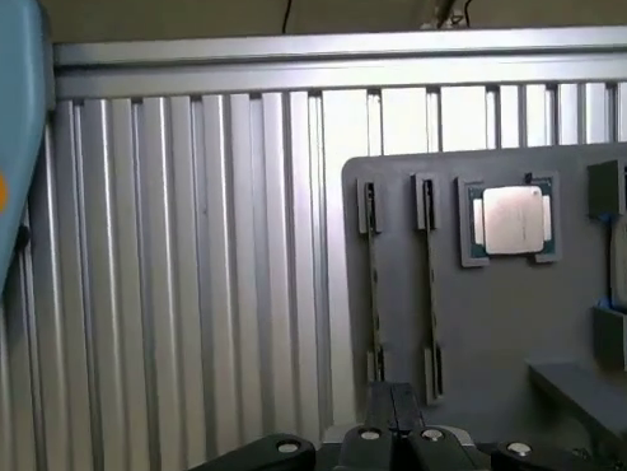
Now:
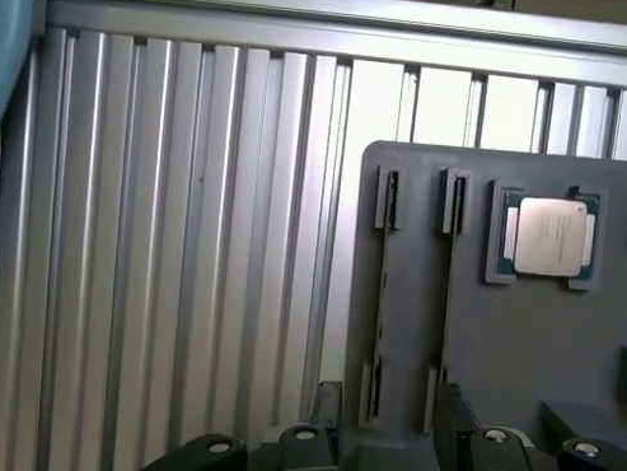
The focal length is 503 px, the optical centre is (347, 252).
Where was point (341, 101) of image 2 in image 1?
[316, 127]
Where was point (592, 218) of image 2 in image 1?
[547, 198]
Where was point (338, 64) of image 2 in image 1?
[310, 96]
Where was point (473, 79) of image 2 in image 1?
[428, 92]
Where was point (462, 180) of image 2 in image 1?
[428, 182]
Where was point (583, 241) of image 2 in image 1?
[542, 219]
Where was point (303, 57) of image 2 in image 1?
[278, 95]
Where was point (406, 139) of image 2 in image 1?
[377, 152]
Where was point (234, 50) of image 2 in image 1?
[218, 97]
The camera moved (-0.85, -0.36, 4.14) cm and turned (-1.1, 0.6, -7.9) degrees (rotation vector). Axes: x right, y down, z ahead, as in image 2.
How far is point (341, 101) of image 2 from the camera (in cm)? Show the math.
Same point in image 1: (316, 127)
Lens distortion: small
Corrected for the turn = (316, 127) rotated by (1.1, -0.6, 7.9) degrees = (329, 113)
Parallax in x = 329 - 341 = -12 px
Pixels from centre = 329 - 347 = -18 px
Depth = (focal length * move right - pixels from centre * move ahead) / parallax = (503 * (-0.85) - (-18) * 4.14) / (-12) = (-427.55 - (-74.52)) / (-12) = -353.03 / (-12) = 29.4 cm
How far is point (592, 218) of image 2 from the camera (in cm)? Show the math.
Same point in image 1: (547, 198)
Lens distortion: small
Corrected for the turn = (547, 198) rotated by (1.1, -0.6, 7.9) degrees = (547, 216)
Parallax in x = 547 - 592 = -45 px
Pixels from centre = 547 - 347 = 200 px
Depth = (focal length * move right - pixels from centre * move ahead) / parallax = (503 * (-0.85) - 200 * 4.14) / (-45) = (-427.55 - 828) / (-45) = -1255.55 / (-45) = 27.9 cm
